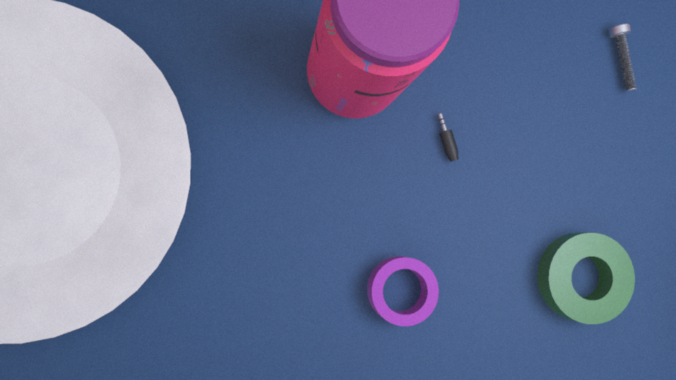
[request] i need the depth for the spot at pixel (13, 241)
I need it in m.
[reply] 0.414
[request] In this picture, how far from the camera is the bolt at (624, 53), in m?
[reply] 0.468
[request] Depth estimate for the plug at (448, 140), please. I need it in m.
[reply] 0.448
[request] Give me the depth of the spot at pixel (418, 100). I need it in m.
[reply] 0.457
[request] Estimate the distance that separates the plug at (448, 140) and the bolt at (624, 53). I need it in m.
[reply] 0.155
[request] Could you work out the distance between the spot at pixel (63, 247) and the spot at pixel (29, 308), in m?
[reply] 0.044
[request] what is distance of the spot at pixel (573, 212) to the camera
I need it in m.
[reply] 0.466
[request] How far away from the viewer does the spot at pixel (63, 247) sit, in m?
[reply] 0.417
